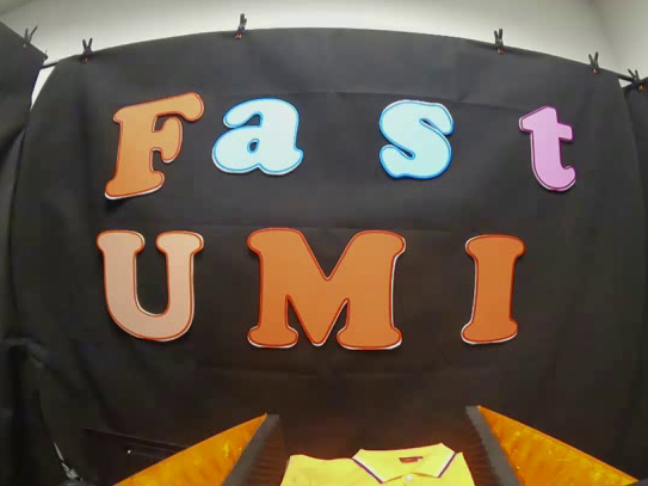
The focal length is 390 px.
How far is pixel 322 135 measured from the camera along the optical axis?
102.1cm

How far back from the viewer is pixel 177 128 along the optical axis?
1.036m

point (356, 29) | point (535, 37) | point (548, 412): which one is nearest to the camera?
point (548, 412)

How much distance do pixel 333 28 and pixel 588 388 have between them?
1554 millimetres

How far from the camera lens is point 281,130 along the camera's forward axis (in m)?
1.026

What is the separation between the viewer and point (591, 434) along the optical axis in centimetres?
88.2

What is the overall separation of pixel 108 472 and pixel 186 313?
0.505 m

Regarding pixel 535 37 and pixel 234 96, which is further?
pixel 535 37

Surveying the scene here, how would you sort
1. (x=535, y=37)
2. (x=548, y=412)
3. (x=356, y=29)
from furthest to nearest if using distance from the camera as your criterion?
1. (x=535, y=37)
2. (x=356, y=29)
3. (x=548, y=412)

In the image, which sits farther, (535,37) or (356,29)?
(535,37)

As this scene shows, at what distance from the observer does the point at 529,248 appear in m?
0.966

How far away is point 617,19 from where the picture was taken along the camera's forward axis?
132.2 centimetres

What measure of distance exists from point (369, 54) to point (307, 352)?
3.326 feet

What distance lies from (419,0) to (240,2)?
0.698 m

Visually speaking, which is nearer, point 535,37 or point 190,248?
point 190,248

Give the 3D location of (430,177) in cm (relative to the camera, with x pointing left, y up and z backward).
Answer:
(-27.6, 20.2, -99.3)

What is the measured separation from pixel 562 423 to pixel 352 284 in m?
0.812

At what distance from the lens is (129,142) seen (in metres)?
1.030

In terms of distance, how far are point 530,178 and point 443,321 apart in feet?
1.763

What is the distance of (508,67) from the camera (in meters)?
1.090

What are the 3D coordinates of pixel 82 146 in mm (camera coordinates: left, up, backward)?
(775, 354, -1036)

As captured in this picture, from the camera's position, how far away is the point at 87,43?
111.1cm

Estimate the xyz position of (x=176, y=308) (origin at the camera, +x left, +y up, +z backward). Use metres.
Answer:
(0.388, -0.188, -0.952)
